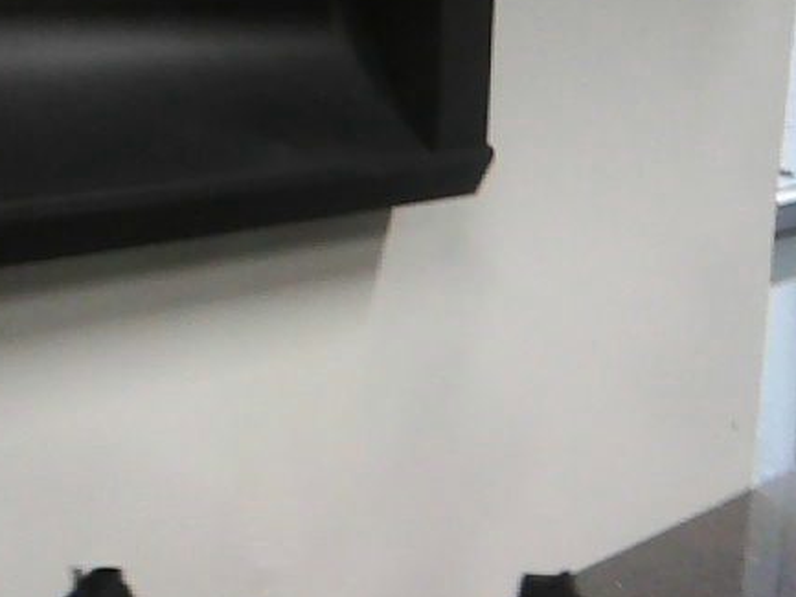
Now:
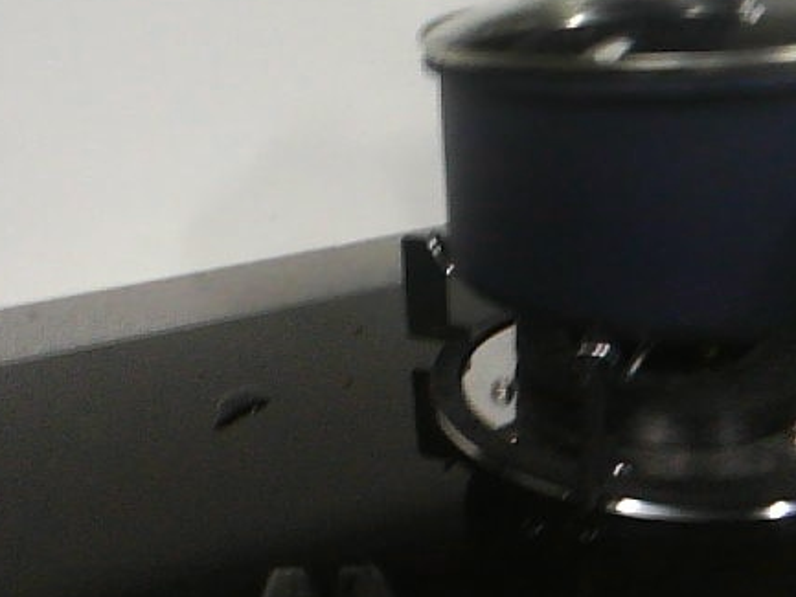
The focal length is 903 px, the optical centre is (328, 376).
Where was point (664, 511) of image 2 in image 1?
out of view
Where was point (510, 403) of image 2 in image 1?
out of view
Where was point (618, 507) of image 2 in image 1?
out of view
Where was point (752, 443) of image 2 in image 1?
out of view
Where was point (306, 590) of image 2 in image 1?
on the gripper
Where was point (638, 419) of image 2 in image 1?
out of view
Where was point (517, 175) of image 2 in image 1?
out of view
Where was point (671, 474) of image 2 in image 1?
out of view
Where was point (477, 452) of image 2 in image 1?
out of view
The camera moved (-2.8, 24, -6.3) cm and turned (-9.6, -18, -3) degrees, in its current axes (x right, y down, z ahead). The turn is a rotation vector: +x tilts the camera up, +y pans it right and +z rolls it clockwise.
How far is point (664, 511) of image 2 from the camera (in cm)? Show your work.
Same point in image 1: out of view, so can't triangulate
Estimated depth: about 28.7 cm
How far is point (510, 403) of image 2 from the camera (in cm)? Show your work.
Same point in image 1: out of view, so can't triangulate
Estimated depth: about 37.2 cm
